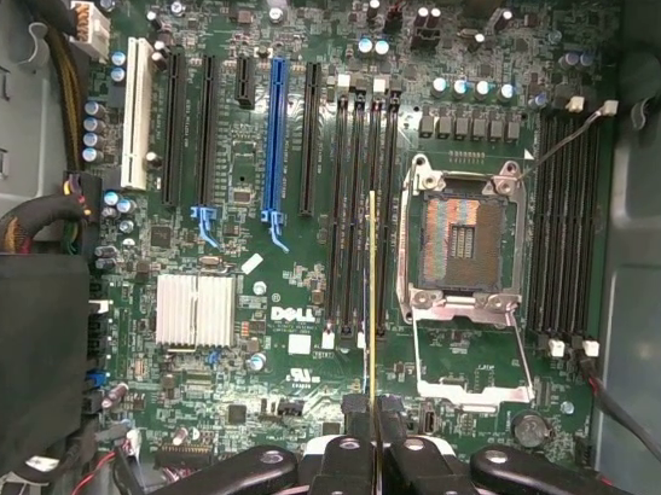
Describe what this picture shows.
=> A robot gripper is held over a green Dell computer board inside a case, with an open processor socket, empty memory slots and expansion slots in view.
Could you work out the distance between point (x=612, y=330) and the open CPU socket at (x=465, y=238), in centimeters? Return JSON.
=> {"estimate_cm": 10}
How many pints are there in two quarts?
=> Four pints
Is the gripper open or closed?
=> Closed, or very nearly
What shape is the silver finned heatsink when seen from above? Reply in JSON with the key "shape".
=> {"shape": "square"}
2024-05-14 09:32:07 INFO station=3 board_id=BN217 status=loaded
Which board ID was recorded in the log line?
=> The log line recorded board ID BN217.
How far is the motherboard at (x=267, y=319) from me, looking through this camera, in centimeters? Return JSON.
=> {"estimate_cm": 29}
